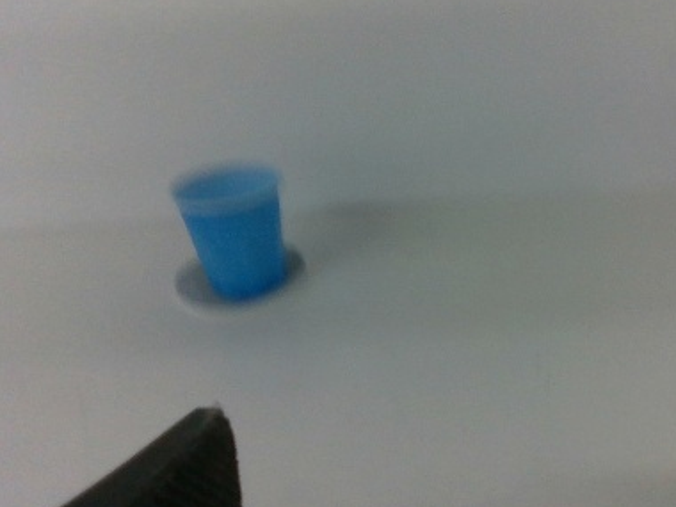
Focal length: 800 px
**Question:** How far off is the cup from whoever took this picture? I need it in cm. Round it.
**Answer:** 51 centimetres

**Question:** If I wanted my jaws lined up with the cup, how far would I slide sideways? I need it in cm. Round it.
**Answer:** 14 centimetres to the left

